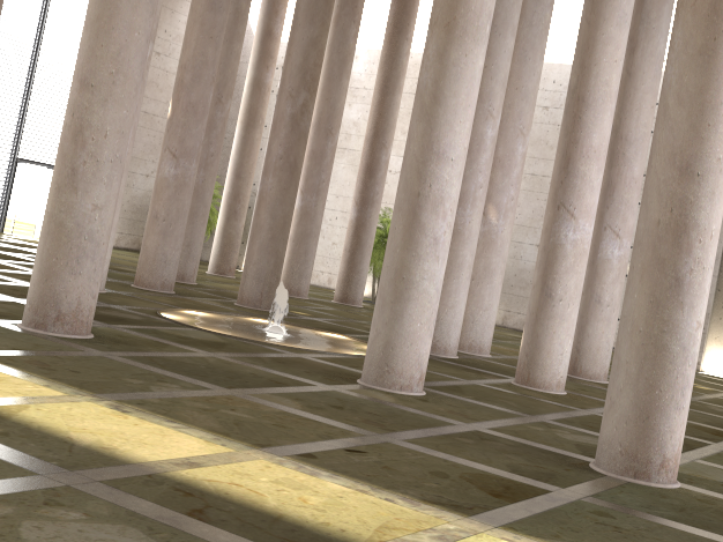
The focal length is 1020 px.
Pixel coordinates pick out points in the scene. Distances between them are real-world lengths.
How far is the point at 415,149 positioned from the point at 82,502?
766 cm

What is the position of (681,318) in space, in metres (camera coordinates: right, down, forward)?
(3.04, 0.45, 9.59)

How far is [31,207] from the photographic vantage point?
42.6 meters

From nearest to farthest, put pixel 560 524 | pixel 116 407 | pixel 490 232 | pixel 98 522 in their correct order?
pixel 98 522
pixel 560 524
pixel 116 407
pixel 490 232

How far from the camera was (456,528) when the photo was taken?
6859mm

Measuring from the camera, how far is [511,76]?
19905mm

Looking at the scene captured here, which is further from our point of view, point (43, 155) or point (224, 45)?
point (43, 155)

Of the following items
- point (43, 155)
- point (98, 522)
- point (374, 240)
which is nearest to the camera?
point (98, 522)

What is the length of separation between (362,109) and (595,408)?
21162 mm

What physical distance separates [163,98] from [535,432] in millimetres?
27252

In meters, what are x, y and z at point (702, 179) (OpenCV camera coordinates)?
(3.25, -0.87, 9.55)

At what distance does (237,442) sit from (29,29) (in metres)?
26.3

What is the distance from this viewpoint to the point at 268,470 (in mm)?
7540

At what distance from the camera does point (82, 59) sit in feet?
40.4

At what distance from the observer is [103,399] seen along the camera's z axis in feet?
29.8

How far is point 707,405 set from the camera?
18.5 m

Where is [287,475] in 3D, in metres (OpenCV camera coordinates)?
(-0.53, 1.46, 7.50)

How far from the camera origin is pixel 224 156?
123ft

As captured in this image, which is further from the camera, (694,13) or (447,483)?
(694,13)

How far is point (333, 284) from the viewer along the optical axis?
34.5 meters

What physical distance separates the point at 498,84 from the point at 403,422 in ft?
30.7

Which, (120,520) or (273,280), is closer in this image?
(120,520)

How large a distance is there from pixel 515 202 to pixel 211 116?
8.44 metres
